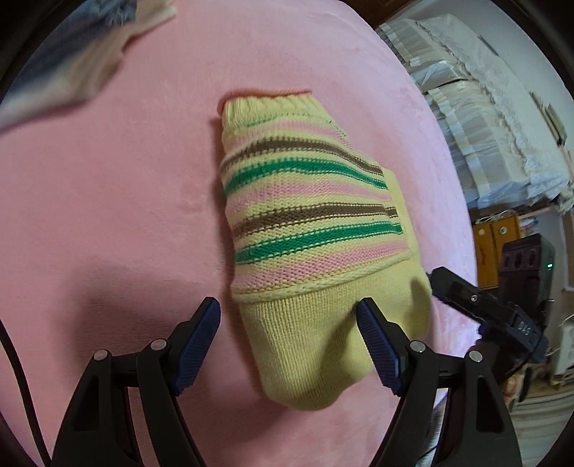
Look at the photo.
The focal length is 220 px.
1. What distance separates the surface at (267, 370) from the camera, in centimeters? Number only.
10.5
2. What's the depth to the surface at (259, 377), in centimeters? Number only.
12.3
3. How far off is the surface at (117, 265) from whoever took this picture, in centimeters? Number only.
9.7
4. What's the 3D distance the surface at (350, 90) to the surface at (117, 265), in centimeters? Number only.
34.8
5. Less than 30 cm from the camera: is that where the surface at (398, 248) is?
Yes.
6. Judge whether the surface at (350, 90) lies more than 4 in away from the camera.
Yes.
